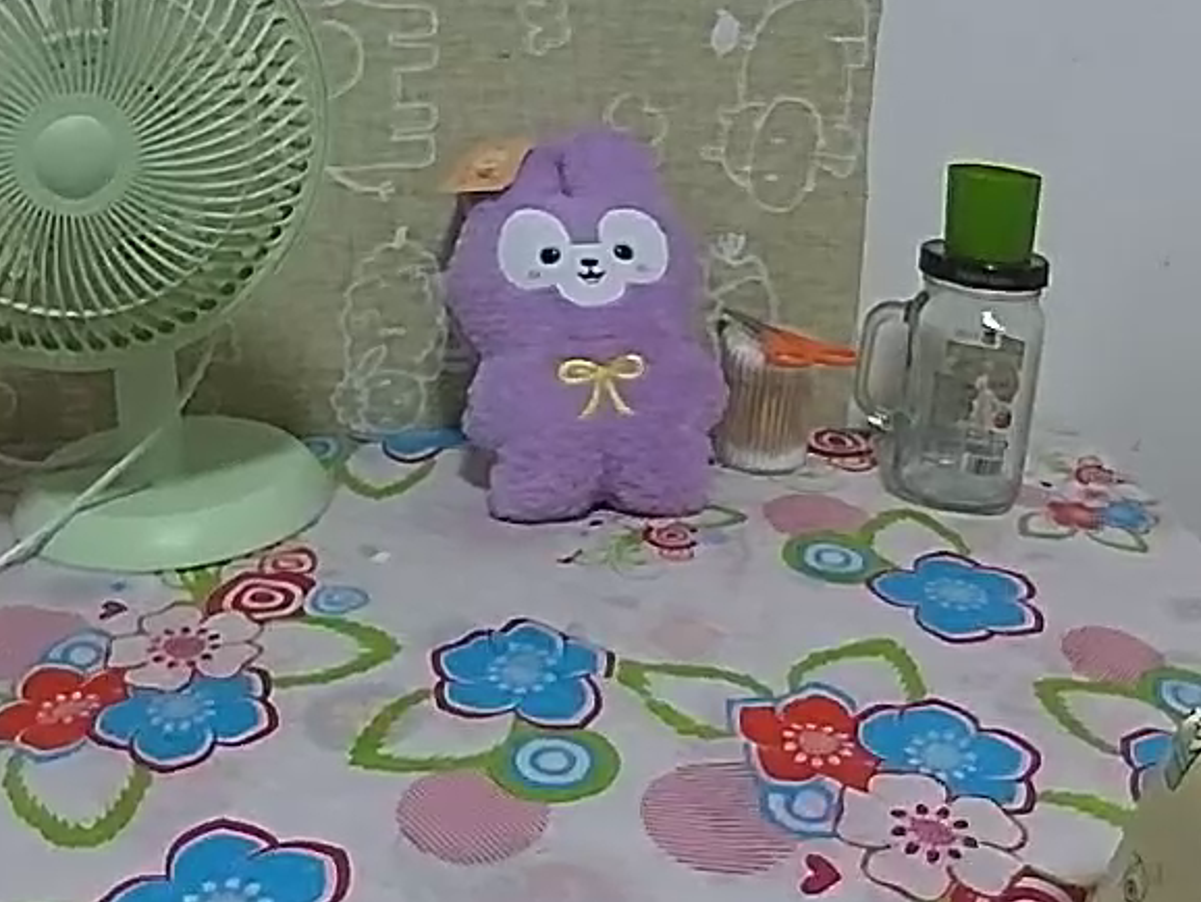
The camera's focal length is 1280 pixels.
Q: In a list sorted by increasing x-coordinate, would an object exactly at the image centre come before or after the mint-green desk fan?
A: After
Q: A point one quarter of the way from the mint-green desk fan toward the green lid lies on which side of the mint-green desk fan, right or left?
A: Right
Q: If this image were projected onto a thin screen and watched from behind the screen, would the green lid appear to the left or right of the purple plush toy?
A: Left
